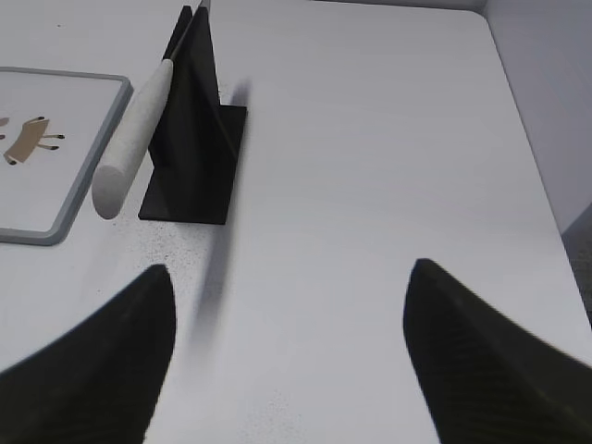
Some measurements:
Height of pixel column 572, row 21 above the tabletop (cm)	10.6
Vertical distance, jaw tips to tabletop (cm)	22.4
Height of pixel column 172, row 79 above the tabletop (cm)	12.1
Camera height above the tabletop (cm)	33.7
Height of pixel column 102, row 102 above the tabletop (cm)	0.0
